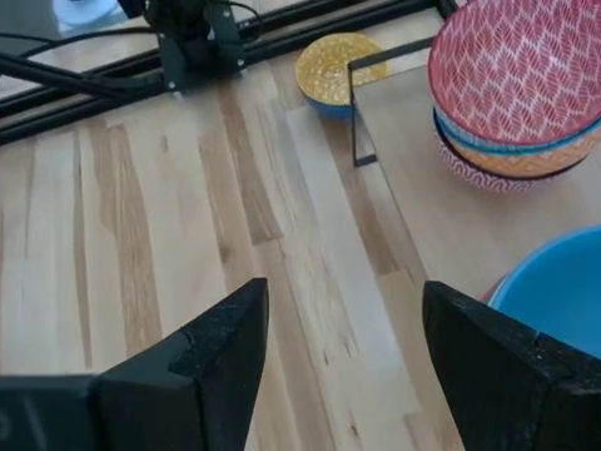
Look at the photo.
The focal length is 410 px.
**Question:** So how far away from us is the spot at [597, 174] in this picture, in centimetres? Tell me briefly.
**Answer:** 33.2 cm or so.

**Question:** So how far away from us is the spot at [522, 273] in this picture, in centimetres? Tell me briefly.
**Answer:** 22.5 cm or so.

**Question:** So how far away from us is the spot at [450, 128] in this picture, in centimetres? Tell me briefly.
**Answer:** 29.2 cm or so.

